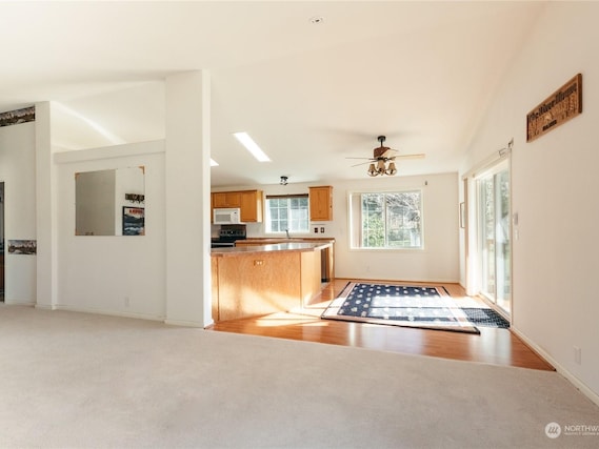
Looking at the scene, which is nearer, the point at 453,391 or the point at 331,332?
the point at 453,391

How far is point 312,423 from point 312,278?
3.45 metres

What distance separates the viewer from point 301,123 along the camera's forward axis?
477cm

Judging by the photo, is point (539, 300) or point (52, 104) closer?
point (539, 300)

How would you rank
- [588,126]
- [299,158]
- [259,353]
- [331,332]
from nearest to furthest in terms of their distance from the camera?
1. [588,126]
2. [259,353]
3. [331,332]
4. [299,158]

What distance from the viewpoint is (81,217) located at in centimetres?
413

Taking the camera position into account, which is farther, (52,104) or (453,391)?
(52,104)

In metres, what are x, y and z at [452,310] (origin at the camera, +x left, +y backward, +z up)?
(-2.08, -4.39, -1.18)

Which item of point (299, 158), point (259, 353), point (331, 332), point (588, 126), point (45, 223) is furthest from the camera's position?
point (299, 158)

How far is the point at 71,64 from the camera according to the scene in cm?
323

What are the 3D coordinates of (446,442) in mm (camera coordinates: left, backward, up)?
(-747, -1631, -1108)

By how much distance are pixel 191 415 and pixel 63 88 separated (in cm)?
417

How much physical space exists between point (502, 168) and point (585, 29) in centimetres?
223

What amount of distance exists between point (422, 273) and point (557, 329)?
170 inches

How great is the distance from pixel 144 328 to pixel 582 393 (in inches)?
149

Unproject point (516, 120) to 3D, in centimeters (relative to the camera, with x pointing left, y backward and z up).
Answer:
(-223, -335, 108)

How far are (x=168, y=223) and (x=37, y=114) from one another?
2770mm

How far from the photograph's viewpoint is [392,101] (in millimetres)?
4137

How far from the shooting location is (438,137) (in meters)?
5.11

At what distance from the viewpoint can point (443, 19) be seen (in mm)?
2847

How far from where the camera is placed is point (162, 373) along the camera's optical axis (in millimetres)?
2338

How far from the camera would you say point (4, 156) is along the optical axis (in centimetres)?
454

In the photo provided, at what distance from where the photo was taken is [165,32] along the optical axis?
2748 millimetres
